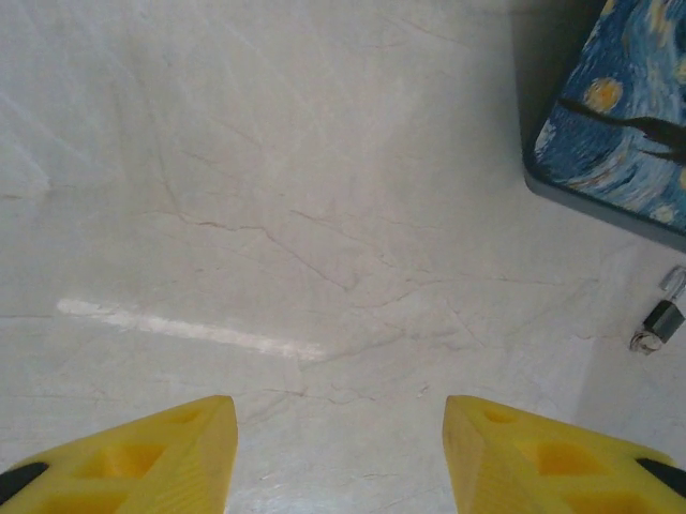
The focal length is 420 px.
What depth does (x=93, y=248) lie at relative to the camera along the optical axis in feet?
0.550

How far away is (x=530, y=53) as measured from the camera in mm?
216

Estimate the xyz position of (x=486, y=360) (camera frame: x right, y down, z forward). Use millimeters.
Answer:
(105, 72, 295)

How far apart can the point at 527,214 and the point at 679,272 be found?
208 mm

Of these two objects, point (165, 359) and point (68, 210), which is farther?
point (165, 359)

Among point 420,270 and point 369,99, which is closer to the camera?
point 369,99

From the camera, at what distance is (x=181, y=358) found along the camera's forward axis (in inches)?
7.89

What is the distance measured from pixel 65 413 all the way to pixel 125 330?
1.89 inches

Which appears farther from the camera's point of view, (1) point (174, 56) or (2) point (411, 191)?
(2) point (411, 191)

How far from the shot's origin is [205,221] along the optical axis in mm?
181

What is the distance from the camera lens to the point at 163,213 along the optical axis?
0.568 ft

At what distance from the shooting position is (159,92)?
0.515ft

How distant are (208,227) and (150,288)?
0.120 feet

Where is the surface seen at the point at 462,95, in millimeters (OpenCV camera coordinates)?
(63, -82, 210)

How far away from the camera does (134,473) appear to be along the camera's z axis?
7.2 centimetres

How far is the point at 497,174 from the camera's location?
0.779 feet

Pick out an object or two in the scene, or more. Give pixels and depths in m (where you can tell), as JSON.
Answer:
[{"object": "table", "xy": [267, 214], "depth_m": 0.192}, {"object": "thin silver shackle", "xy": [673, 282], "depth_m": 0.363}, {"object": "box", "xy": [616, 118]}]

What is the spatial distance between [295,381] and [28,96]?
0.572 ft
